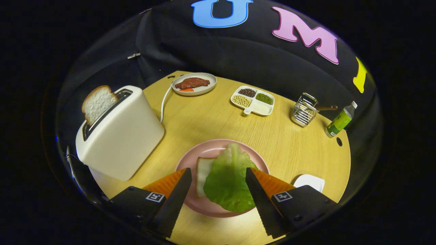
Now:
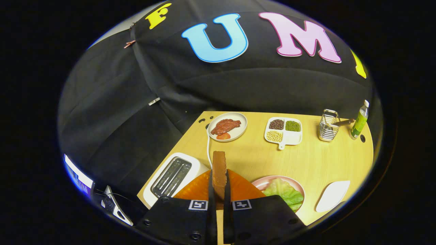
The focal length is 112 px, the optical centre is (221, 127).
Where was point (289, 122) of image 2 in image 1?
[261, 94]
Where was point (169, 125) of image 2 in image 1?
[138, 83]
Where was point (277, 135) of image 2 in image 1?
[245, 101]
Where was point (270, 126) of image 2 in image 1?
[240, 92]
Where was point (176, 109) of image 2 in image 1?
[151, 68]
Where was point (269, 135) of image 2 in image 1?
[236, 98]
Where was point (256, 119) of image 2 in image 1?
[227, 84]
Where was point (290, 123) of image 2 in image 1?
[262, 95]
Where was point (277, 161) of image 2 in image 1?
[239, 126]
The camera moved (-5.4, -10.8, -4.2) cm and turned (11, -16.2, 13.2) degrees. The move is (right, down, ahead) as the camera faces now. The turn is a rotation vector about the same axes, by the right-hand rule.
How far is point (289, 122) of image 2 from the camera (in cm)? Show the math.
In image 1: (261, 94)
Lens distortion: too large to triangulate
Depth by eye: about 46.7 cm
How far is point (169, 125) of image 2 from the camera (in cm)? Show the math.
In image 1: (138, 83)
Lens distortion: too large to triangulate
Depth by eye: about 97.3 cm
